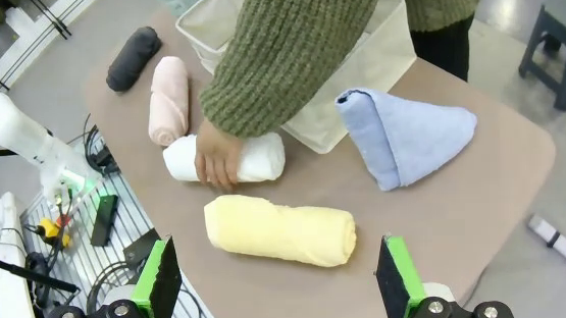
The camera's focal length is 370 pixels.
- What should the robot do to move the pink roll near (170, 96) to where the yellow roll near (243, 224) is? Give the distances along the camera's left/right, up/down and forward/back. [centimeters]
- 17.5 centimetres right / 22.5 centimetres down / 23.5 centimetres back
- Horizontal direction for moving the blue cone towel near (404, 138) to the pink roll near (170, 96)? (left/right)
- left
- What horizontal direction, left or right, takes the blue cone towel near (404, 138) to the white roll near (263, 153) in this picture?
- left
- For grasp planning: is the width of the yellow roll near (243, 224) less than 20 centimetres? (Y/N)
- Y
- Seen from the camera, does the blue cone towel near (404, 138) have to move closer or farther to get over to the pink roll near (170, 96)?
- farther
